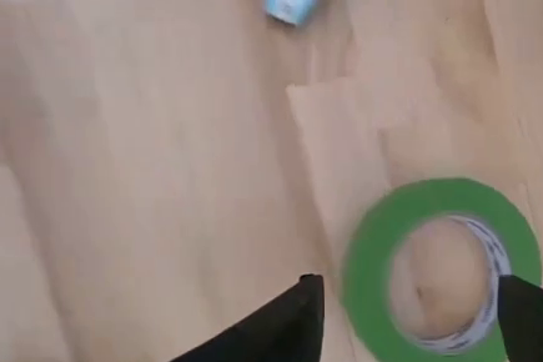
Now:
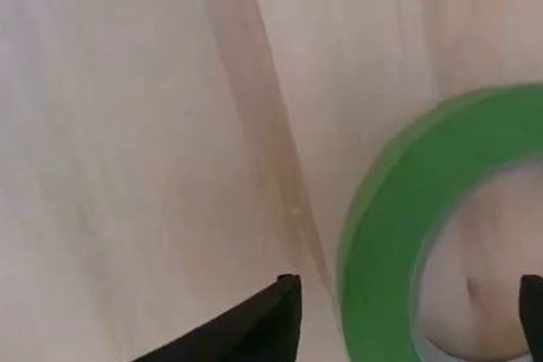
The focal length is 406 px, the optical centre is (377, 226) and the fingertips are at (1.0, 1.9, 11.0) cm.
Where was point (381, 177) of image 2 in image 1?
[365, 227]
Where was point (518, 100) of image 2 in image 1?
[430, 187]
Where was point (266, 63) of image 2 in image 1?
[305, 166]
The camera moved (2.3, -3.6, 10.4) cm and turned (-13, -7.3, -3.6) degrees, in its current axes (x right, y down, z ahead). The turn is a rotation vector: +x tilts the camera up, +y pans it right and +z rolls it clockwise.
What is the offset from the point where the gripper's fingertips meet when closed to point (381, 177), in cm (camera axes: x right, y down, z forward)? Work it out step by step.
Same point in image 1: (365, 227)
Lens distortion: small
With the camera's turn undone = (365, 227) rotated by (13, 7.3, 3.6) degrees = (420, 134)
Disparity in y = 134 - 177 = -43 px
Pixels from centre = 134 - 226 = -92 px
Depth = (focal length · move down - pixels from centre · move ahead) / disparity = (406 · (-3.6) - (-92) · 10.4) / (-43) = (-1461.6 - (-956.8)) / (-43) = -504.8 / (-43) = 11.7 cm
Right of the camera = (x - centre x) · depth / focal length = (381 - 377) · 11.7 / 406 = 0.1 cm
Down from the camera = (y - centre y) · depth / focal length = (177 - 226) · 11.7 / 406 = -1.4 cm
From the fingertips = (right, down, depth) - fingertips = (0.1, -1.4, 11.7) - (1.0, 1.9, 11.0) = (-0.9, -3.3, 0.7) cm
Between the fingers? no
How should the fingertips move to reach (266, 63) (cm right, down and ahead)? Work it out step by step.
Same point in image 1: (305, 166)
Lens distortion: small
With the camera's turn undone = (305, 166) rotated by (13, 7.3, 3.6) degrees = (362, 65)
Disparity in x = 362 - 266 = 96 px
Pixels from centre = 362 - 377 = -15 px
Depth = (focal length · move right - pixels from centre · move ahead) / disparity = (406 · 2.3 - (-15) · 10.4) / 96 = (933.8 - (-156)) / 96 = 1089.8 / 96 = 11.4 cm
Right of the camera = (x - centre x) · depth / focal length = (266 - 377) · 11.4 / 406 = -3.1 cm
Down from the camera = (y - centre y) · depth / focal length = (63 - 226) · 11.4 / 406 = -4.6 cm
From the fingertips = (right, down, depth) - fingertips = (-3.1, -4.6, 11.4) - (1.0, 1.9, 11.0) = (-4.1, -6.5, 0.4) cm
Between the fingers? no
